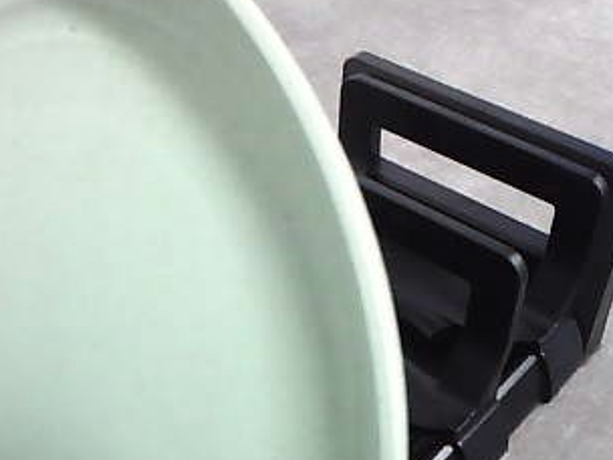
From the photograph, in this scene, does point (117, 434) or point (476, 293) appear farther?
point (476, 293)

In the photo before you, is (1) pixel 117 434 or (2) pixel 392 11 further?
(2) pixel 392 11

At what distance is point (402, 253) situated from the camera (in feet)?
1.02

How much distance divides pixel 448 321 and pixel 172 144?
0.485 feet

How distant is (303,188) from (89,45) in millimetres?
59

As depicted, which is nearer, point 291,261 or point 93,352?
point 291,261

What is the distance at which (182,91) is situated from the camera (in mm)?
167

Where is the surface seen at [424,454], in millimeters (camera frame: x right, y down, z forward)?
(35, 67, 265)

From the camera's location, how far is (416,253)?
279 millimetres

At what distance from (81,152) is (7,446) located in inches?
2.64

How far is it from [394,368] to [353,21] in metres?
0.43

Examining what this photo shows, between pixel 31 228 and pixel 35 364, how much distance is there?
0.092ft

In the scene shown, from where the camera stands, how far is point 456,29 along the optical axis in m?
0.54

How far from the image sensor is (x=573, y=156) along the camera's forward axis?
0.944 ft

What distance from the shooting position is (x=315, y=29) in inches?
21.08

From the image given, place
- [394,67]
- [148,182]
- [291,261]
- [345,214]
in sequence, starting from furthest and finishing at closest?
[394,67], [148,182], [291,261], [345,214]

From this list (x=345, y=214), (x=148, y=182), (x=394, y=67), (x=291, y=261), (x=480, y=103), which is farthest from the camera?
(x=394, y=67)

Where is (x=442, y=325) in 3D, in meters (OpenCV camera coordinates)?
(0.044, 0.031, 0.295)

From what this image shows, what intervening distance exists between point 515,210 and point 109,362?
238 mm

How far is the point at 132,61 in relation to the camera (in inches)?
6.87

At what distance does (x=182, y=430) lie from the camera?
0.568 ft

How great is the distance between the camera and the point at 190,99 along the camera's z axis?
0.17 m

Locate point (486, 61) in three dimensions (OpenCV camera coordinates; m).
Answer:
(0.098, -0.091, 0.504)
